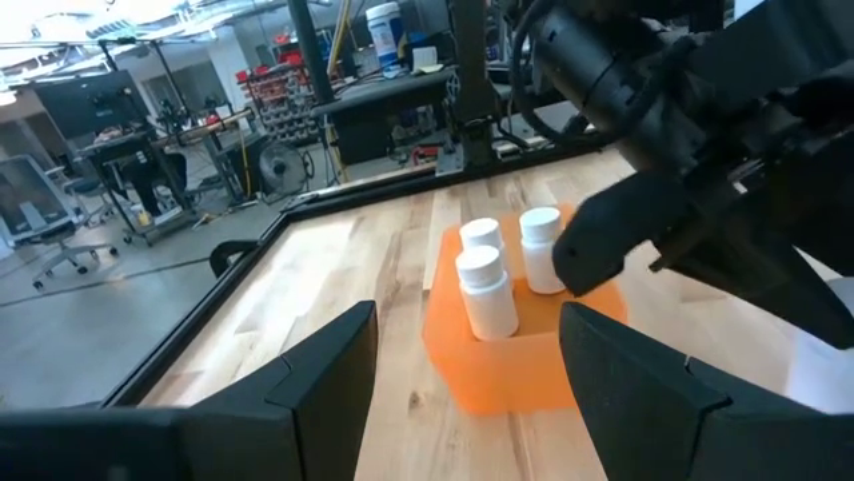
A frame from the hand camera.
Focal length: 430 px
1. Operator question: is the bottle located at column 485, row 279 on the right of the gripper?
Yep.
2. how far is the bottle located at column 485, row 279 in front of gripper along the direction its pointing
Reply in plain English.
About 0.209 meters, forward only.
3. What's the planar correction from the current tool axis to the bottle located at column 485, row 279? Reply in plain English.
Shift 0.031 meters to the right and 0.085 meters down.
